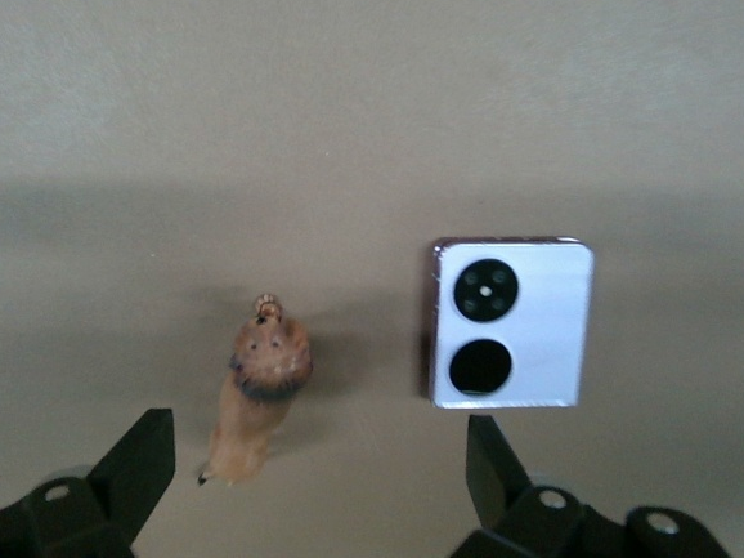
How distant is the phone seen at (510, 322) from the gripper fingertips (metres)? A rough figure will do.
0.11 m
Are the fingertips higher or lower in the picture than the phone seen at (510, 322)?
lower
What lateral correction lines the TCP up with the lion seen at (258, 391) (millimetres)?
left: 24 mm
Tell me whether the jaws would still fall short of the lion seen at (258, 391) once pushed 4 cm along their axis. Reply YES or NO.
NO
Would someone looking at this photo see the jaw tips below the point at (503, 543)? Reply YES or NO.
NO
